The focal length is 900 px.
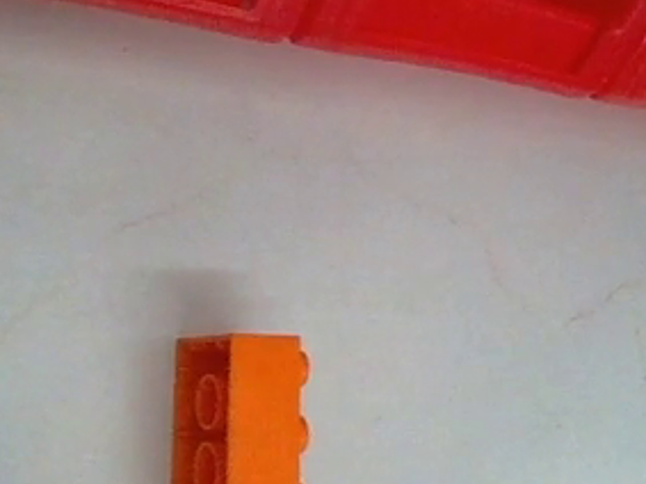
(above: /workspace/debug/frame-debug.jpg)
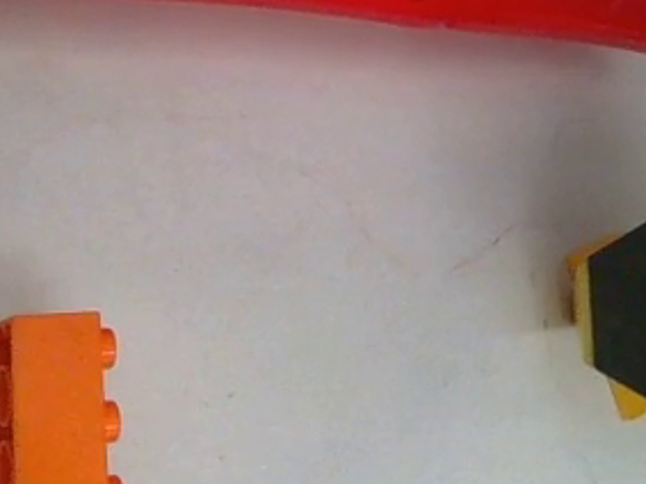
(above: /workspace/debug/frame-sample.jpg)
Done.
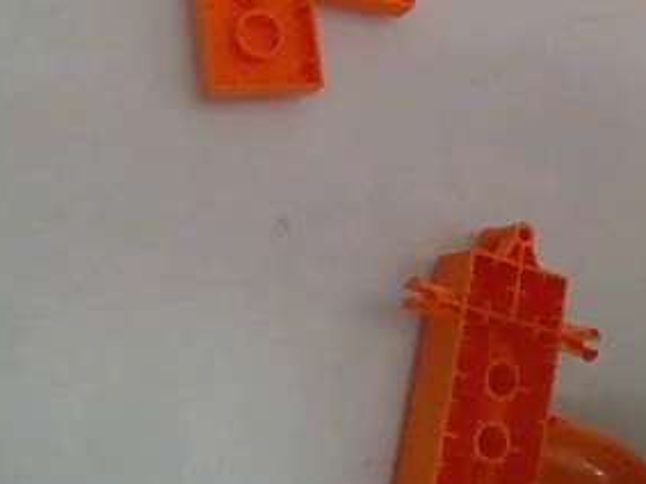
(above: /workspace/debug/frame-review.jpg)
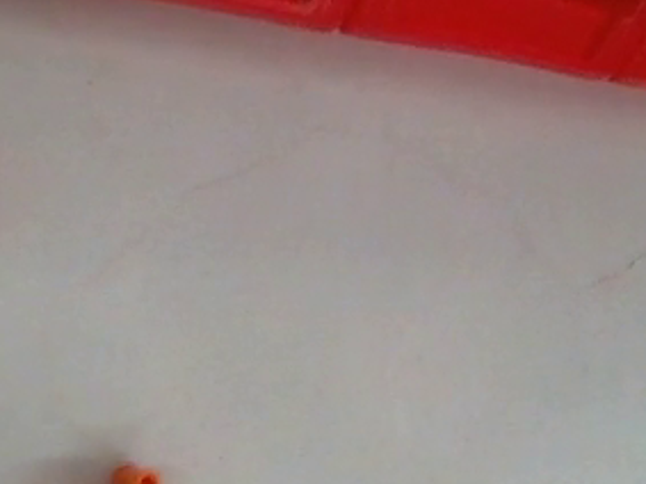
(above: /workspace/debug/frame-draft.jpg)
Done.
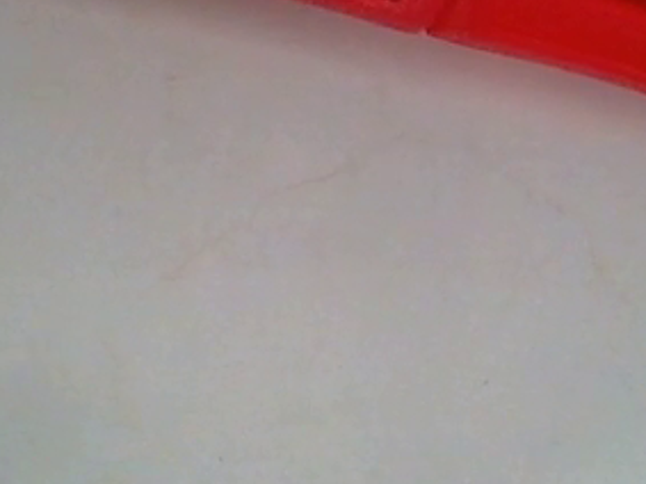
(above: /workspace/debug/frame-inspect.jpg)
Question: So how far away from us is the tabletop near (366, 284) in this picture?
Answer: approx. 11.1 inches

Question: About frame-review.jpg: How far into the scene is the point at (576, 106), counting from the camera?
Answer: approx. 11.3 inches

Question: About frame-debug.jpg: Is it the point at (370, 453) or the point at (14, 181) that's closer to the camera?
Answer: the point at (14, 181)

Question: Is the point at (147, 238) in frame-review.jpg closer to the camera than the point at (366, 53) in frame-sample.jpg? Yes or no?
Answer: yes

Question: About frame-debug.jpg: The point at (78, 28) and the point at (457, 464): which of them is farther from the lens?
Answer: the point at (457, 464)

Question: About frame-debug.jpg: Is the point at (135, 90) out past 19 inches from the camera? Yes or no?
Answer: no

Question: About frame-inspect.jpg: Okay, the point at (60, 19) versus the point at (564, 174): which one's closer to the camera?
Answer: the point at (60, 19)

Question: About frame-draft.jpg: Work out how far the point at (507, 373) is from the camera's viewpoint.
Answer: approx. 12.9 inches

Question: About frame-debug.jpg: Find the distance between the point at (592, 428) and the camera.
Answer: approx. 12.6 inches

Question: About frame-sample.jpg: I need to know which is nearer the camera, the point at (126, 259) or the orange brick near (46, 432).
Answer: the orange brick near (46, 432)

